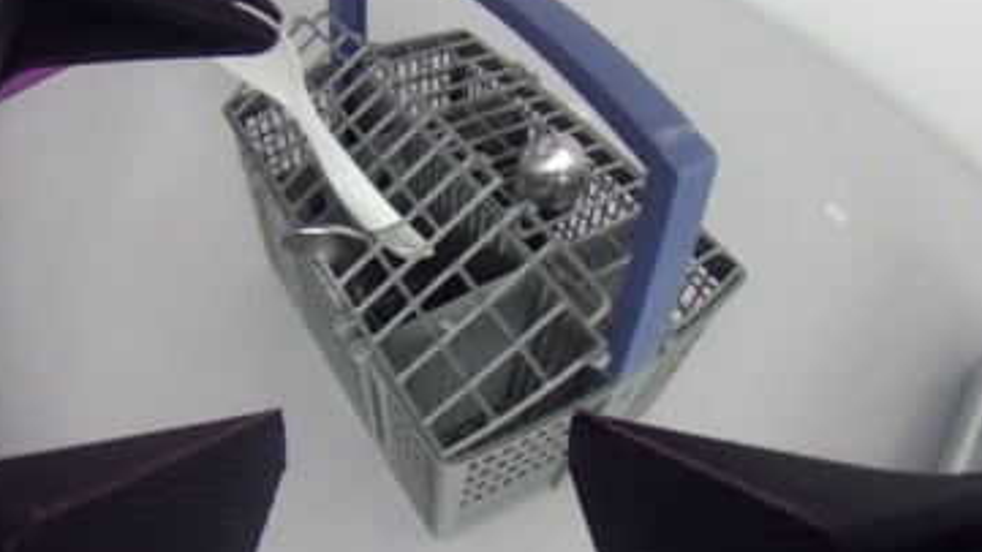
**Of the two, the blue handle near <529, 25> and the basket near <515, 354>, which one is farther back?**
The basket lies farther out.

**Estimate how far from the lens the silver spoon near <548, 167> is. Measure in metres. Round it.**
It's about 0.24 m away.

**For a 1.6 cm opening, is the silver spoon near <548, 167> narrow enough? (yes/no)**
No

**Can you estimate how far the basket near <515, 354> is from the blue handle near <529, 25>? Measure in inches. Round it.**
~4 in

